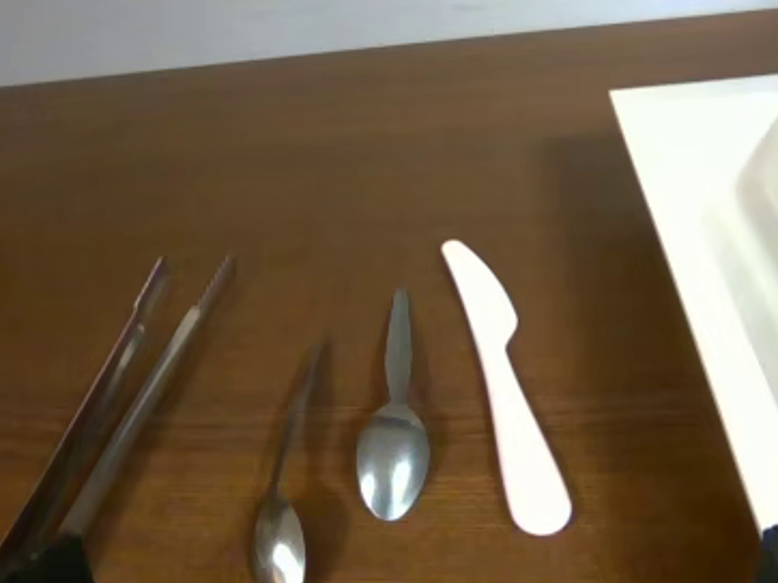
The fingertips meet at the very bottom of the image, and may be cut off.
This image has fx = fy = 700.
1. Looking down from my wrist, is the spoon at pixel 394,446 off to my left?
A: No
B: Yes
B
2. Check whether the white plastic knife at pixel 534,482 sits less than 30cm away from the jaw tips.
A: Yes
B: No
A
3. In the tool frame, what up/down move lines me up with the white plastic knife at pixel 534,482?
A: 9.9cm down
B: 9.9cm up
A
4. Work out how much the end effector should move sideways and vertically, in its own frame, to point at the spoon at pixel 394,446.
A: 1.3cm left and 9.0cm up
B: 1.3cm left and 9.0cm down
B
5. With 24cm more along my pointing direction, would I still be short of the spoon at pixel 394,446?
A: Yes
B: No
B
